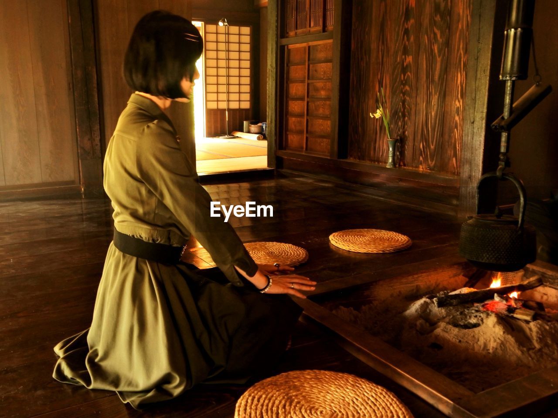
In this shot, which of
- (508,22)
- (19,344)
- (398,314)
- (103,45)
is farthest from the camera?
(103,45)

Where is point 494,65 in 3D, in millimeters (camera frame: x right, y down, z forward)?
(1499, -1001, 3678)

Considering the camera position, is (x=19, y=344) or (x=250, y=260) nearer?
(x=250, y=260)

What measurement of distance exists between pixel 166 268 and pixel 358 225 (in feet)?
7.80

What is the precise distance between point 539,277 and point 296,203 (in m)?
2.37

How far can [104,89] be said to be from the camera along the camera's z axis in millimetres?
4957

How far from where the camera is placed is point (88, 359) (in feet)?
5.53

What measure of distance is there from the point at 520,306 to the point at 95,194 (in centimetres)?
395

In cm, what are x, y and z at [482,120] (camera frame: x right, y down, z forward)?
(146, -63, 379)

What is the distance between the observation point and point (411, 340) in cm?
214

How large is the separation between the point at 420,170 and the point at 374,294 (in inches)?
93.5

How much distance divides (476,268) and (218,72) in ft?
28.6

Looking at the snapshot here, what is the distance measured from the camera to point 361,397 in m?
1.57

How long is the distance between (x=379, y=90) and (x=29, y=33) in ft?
10.4

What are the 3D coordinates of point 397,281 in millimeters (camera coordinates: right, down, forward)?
(570, 348, 2543)

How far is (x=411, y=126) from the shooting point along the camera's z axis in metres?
4.67

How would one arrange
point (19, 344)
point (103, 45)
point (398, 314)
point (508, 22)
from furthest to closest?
point (103, 45)
point (398, 314)
point (19, 344)
point (508, 22)

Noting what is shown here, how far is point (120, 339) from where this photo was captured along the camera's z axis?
5.26 feet

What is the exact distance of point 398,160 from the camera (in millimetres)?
4828

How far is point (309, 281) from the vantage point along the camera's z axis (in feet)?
5.53

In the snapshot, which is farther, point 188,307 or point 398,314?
point 398,314

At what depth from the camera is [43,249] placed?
3162mm
